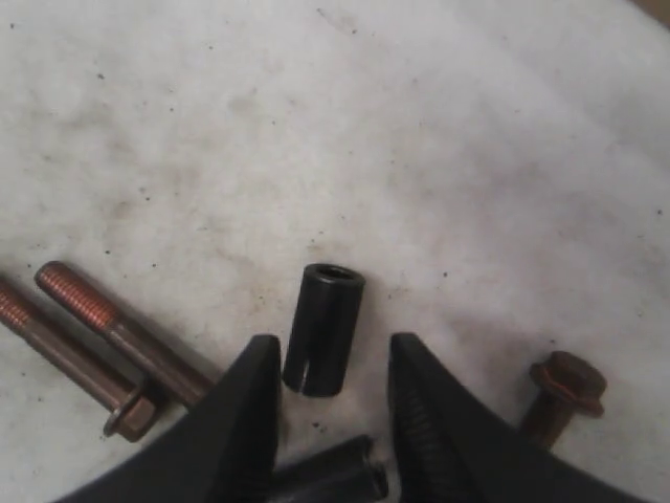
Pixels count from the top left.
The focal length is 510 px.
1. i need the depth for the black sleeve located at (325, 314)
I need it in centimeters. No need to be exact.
It's 14 cm away.
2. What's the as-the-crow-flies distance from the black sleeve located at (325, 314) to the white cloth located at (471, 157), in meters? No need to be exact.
approx 0.06 m
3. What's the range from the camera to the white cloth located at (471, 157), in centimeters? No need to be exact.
Roughly 15 cm.
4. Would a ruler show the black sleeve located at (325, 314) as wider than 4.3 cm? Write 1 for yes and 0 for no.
0
